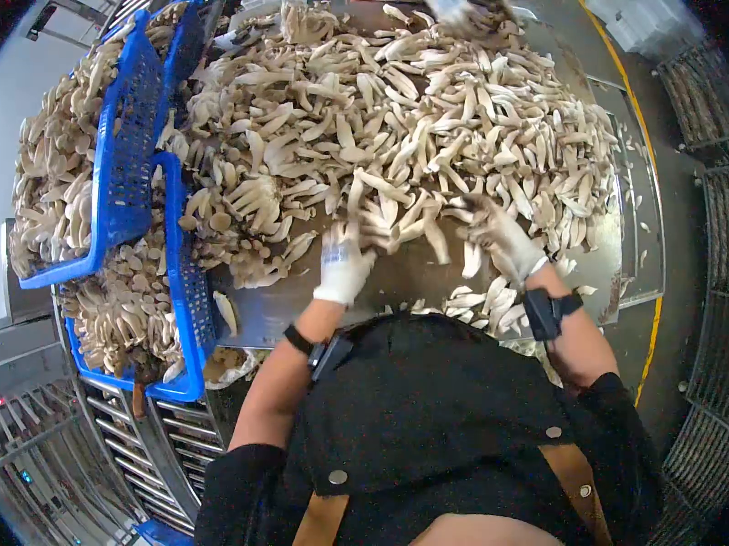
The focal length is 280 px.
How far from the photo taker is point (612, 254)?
481mm

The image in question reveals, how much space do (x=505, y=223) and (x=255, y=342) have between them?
55.1 centimetres

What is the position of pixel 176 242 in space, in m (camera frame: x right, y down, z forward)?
(-0.316, -0.054, 0.394)

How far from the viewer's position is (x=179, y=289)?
39.2 centimetres

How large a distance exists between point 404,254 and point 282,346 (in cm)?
29.1

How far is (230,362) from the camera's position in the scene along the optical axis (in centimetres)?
113.8

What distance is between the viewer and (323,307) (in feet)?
1.38

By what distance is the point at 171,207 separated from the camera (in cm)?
39.0

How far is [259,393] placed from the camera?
30.9 cm

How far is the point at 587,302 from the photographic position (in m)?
0.49

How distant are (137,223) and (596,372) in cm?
75.3

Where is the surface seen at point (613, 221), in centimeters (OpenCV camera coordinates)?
(61.1, -13.4, 47.3)

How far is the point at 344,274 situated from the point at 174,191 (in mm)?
335

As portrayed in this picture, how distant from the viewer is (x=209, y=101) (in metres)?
0.41

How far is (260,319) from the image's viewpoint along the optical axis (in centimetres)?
56.9

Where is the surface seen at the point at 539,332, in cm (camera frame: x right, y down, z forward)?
(22.1, 7.3, 29.7)
